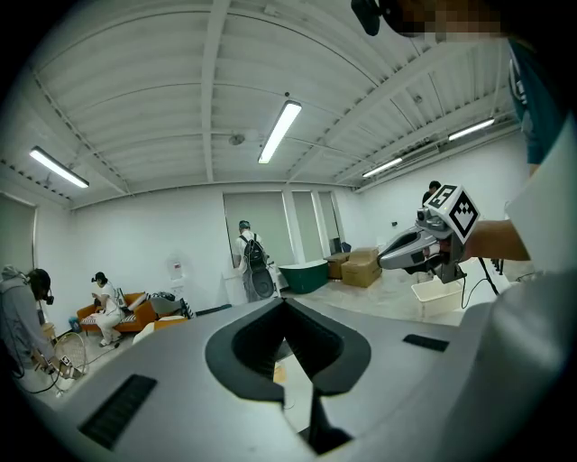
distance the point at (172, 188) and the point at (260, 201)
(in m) I get 2.14 meters.
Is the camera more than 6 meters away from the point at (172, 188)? no
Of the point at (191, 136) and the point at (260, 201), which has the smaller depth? The closer one is the point at (191, 136).
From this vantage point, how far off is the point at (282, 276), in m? 3.25 meters or so.
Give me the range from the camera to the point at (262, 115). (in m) Its depth is about 1.54 meters.
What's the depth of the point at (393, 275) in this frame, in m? Roughly 2.56 meters.
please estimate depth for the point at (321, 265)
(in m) Roughly 3.15 meters from the viewpoint.
